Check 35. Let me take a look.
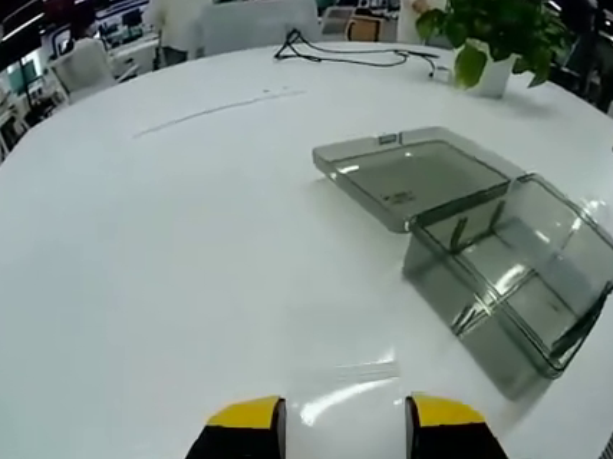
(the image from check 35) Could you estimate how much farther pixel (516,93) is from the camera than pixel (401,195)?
It's 0.448m farther away.
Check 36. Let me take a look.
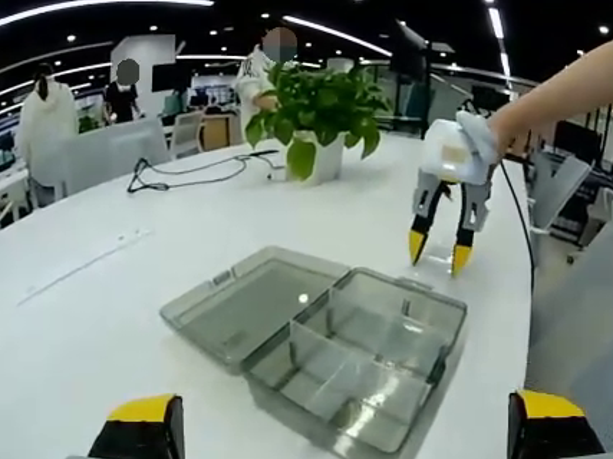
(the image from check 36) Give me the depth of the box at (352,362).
0.197m.
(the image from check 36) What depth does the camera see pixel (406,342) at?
The depth is 0.235m.
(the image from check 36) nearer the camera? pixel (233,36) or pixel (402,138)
Should be pixel (402,138).
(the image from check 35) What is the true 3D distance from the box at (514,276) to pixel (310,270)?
Approximately 0.153m.
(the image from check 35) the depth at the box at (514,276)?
Its depth is about 0.186m.
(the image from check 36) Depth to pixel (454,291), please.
It's roughly 0.332m from the lens.
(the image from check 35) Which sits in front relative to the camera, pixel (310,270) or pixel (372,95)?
Looks like pixel (310,270).
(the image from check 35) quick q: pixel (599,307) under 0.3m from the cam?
yes
